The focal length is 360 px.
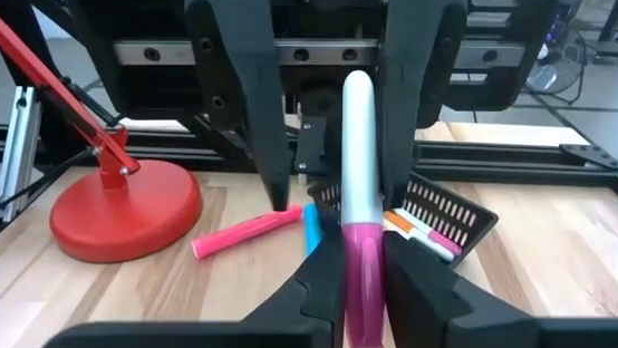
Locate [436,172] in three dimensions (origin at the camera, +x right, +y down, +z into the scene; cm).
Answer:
(16.8, -0.2, 46.7)

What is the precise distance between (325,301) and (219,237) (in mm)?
312

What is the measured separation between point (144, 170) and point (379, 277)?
398mm

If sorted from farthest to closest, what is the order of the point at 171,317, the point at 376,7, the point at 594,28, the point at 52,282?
the point at 594,28, the point at 52,282, the point at 171,317, the point at 376,7

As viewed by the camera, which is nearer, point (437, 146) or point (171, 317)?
point (171, 317)

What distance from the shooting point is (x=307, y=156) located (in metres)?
0.464

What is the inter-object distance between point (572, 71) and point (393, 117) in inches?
142.49

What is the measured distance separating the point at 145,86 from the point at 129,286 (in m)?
0.229

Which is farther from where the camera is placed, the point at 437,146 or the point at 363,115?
the point at 437,146

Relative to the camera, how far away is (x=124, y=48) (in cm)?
15.1

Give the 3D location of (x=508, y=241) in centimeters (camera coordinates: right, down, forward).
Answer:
(21.7, 7.4, 38.1)

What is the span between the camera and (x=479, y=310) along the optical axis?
5.9cm

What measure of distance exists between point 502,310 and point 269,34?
105mm

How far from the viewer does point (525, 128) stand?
0.589m

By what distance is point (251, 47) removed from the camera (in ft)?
0.400

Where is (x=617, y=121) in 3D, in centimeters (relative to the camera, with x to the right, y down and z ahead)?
(238.1, -41.0, 265.6)

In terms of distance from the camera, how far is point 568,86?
2.899 metres

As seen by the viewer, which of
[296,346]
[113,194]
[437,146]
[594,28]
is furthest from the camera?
[594,28]

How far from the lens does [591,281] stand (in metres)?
0.336

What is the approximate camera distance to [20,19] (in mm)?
382

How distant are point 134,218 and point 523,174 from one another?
0.469 meters

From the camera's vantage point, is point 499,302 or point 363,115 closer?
point 499,302

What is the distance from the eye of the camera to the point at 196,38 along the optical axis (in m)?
0.133
